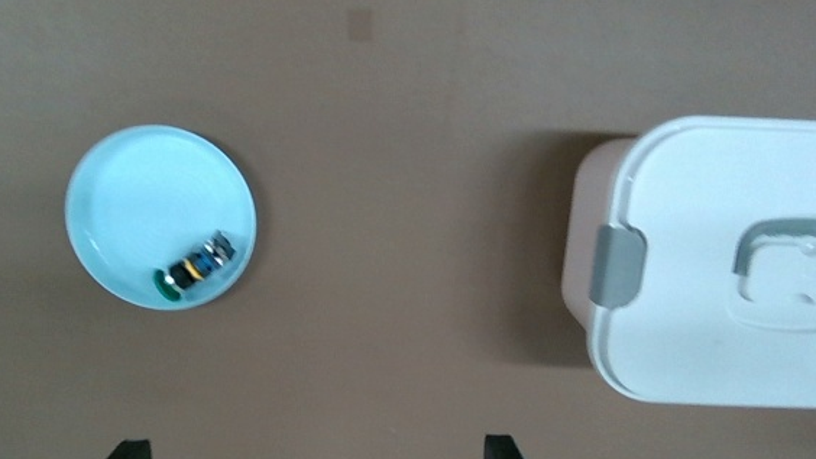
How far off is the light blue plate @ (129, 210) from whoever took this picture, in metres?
~0.575 metres.

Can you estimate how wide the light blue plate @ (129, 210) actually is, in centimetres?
~19.2 centimetres.

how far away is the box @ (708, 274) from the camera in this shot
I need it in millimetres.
~449 millimetres.

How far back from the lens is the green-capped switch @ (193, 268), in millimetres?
~559 millimetres.

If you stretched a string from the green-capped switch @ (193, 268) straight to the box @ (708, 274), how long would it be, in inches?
~18.1 inches.

